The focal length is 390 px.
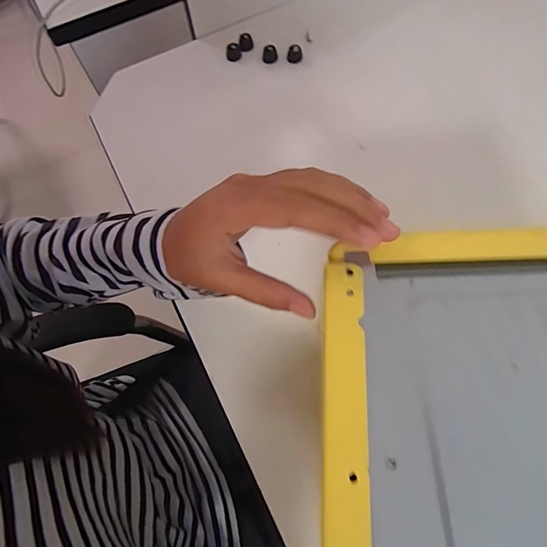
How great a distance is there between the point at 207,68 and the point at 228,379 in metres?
0.382

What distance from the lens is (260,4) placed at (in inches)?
19.99

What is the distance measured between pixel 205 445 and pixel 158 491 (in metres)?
0.100

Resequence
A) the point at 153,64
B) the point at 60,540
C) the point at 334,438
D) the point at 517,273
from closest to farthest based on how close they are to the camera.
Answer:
the point at 334,438 < the point at 517,273 < the point at 60,540 < the point at 153,64

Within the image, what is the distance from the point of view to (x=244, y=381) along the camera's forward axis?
326 mm

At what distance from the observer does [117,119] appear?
1.757 ft

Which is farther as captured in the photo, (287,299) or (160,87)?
(160,87)

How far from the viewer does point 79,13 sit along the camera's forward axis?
1.712ft

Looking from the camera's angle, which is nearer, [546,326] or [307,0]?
[546,326]

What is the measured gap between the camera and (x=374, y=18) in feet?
1.583

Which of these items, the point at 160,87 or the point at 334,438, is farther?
the point at 160,87

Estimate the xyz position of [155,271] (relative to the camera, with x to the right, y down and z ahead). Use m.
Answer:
(-0.071, -0.001, 0.236)

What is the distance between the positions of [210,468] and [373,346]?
0.385 meters

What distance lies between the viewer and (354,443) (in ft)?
0.518

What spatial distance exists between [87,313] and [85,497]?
0.267 metres

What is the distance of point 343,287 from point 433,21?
52.2 centimetres

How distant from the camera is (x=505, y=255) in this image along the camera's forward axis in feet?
0.625

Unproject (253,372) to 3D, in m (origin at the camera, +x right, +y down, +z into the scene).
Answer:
(-0.016, 0.083, 0.326)

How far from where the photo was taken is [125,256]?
240mm

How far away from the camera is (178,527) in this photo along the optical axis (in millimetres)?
401

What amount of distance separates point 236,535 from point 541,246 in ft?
1.452

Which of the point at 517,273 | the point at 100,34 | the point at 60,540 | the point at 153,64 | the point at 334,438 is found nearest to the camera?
the point at 334,438

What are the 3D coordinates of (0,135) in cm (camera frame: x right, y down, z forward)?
(-109.0, -55.2, 156.2)
